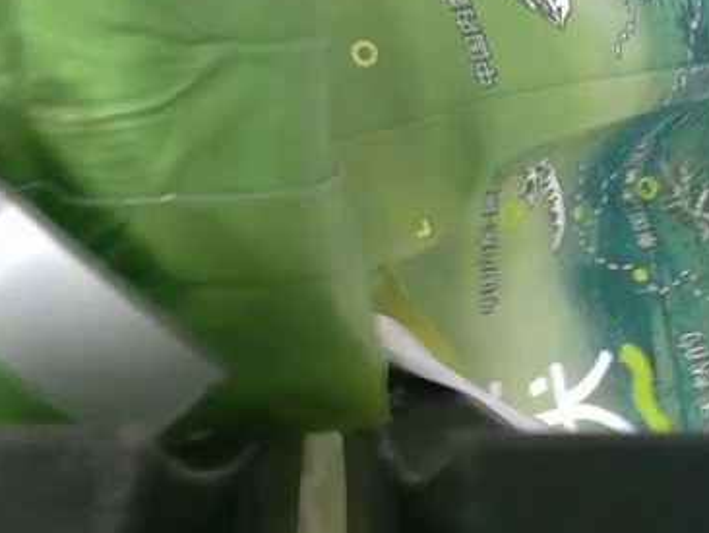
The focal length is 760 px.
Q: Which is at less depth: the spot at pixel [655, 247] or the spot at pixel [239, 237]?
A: It's the spot at pixel [239, 237].
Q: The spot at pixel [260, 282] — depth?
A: Roughly 7.6 cm.
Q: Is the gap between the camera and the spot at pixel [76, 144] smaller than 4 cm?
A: No
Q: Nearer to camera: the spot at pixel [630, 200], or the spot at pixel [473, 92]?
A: Closer: the spot at pixel [473, 92]
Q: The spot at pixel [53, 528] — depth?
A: Depth: 3.4 cm.
